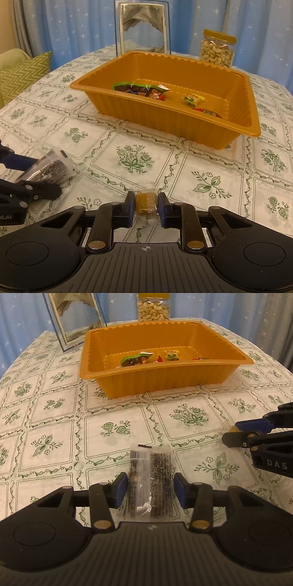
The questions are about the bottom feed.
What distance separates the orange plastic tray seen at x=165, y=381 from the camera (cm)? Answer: It's 23.7cm away.
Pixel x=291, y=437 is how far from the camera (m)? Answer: Somewhere near 0.101m.
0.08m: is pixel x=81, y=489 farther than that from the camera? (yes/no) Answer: Yes.
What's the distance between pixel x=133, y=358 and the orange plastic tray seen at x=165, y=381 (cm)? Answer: Estimated: 7.8cm.
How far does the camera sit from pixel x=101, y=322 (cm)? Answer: Approximately 40.6cm.
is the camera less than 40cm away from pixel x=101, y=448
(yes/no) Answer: Yes.
